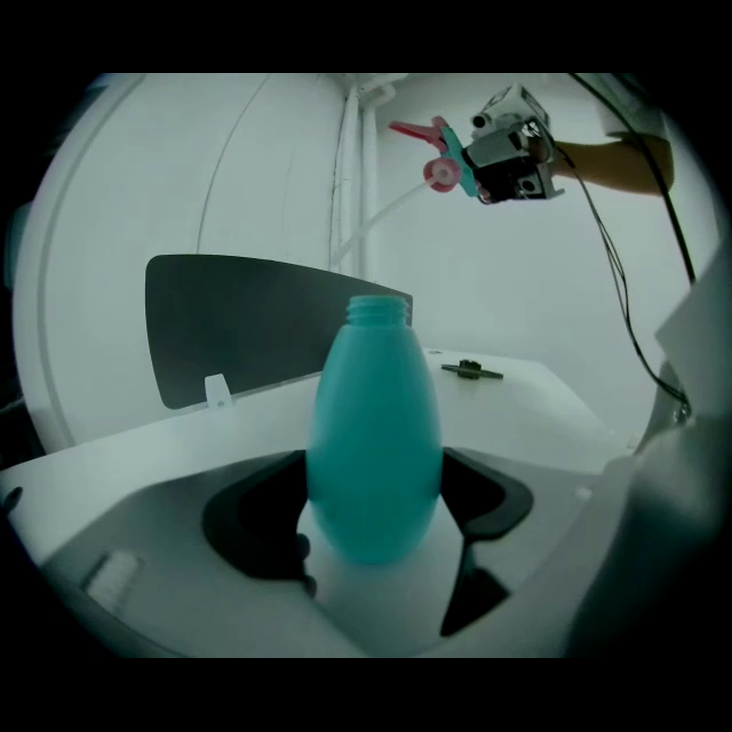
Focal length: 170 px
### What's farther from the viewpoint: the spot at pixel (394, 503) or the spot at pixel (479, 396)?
The spot at pixel (479, 396) lies farther out.

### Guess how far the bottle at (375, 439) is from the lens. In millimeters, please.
The bottle at (375, 439) sits about 69 millimeters away.

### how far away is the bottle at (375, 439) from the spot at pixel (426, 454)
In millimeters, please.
Roughly 27 millimeters.

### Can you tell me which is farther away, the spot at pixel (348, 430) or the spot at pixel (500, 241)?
It would be the spot at pixel (500, 241).

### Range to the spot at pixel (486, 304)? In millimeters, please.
It's about 662 millimeters away.

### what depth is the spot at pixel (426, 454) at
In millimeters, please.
It's about 74 millimeters away.

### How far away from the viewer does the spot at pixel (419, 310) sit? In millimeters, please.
830 millimeters, roughly.

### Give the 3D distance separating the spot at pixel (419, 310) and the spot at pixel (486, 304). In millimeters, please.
I'd say 322 millimeters.

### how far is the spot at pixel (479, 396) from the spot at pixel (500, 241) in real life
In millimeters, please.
Just about 777 millimeters.

